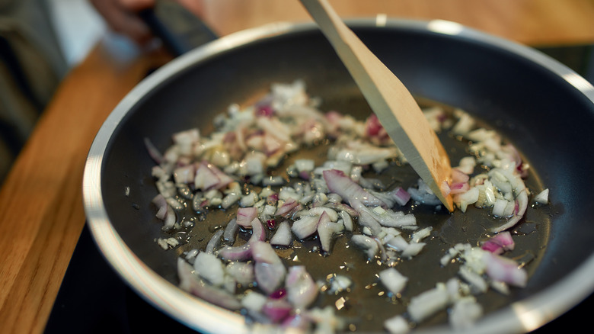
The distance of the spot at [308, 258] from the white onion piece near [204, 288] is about fifty-three millimetres.
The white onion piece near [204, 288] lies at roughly two hundred sixty millimetres from the camera.
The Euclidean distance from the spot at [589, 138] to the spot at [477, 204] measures sixty-seven millimetres.
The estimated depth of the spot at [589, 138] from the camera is three hundred one millimetres.
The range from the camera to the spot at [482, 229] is two hundred eighty-eight millimetres.
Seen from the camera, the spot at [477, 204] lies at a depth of three hundred one millimetres.
